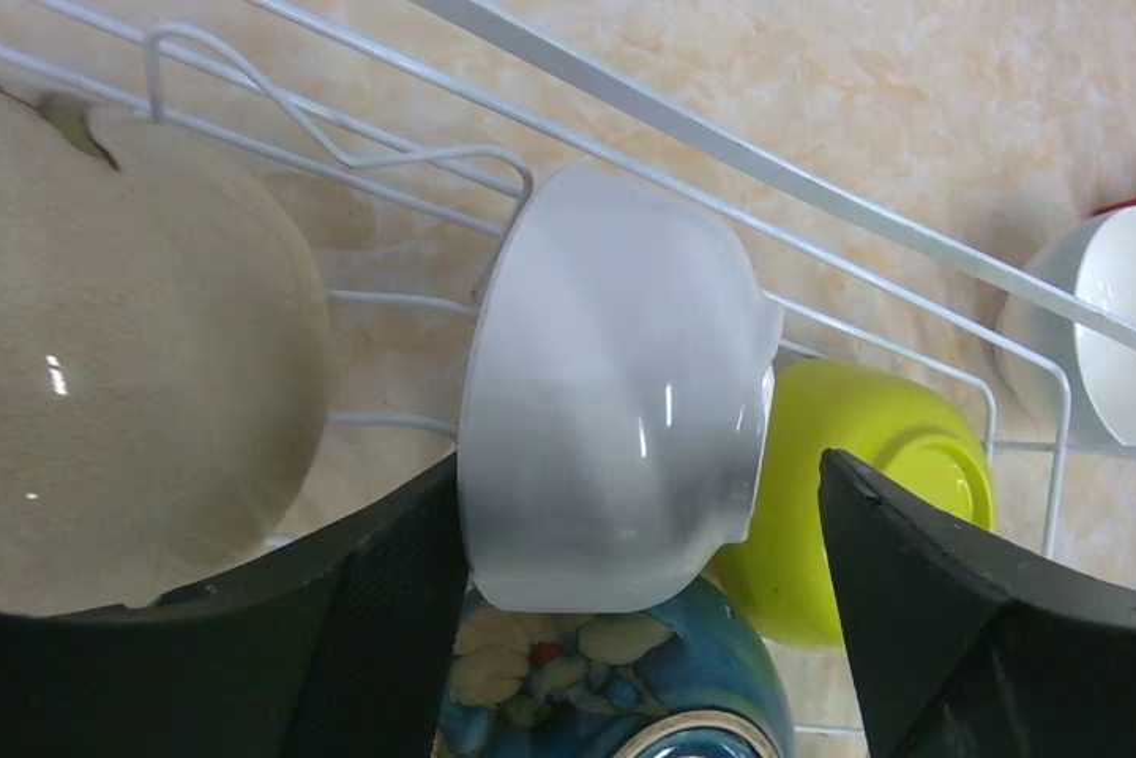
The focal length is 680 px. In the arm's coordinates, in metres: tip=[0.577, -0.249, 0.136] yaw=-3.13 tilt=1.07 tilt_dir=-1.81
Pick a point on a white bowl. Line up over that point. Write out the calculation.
White bowl: at (600, 394)
Where the gripper would land: (650, 467)
Error right in the picture ≈ -0.022 m
Error up in the picture ≈ 0.012 m
Picture right, in the arm's axes = (cos(yaw), sin(yaw)) = (cos(-3.13), sin(-3.13)) = (-1.000, -0.012)
Picture up, in the arm's axes = (-sin(yaw), cos(yaw)) = (0.012, -1.000)
Move = error right × picture right + error up × picture up = -0.022 × (-1.000, -0.012) + 0.012 × (0.012, -1.000) = (0.022, -0.012) m
New position = tip + move = (0.577, -0.249) + (0.022, -0.012) = (0.599, -0.261) m
Length of the move = √(0.022² + (-0.012)²) = 0.025 m
Lined up to begin with (within 0.02 m)? 0.025 ≥ 0.02, so no
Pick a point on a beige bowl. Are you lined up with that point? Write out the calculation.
Beige bowl: at (114, 363)
Where the gripper would land: (650, 467)
Error right in the picture ≈ -0.096 m
Error up in the picture ≈ 0.014 m
Picture right, in the arm's axes = (cos(yaw), sin(yaw)) = (cos(-3.13), sin(-3.13)) = (-1.000, -0.012)
Picture up, in the arm's axes = (-sin(yaw), cos(yaw)) = (0.012, -1.000)
Move = error right × picture right + error up × picture up = -0.096 × (-1.000, -0.012) + 0.014 × (0.012, -1.000) = (0.096, -0.013) m
New position = tip + move = (0.577, -0.249) + (0.096, -0.013) = (0.673, -0.262) m
Length of the move = √(0.096² + (-0.013)²) = 0.097 m
Lined up (within 0.02 m)? 0.097 ≥ 0.02, so no
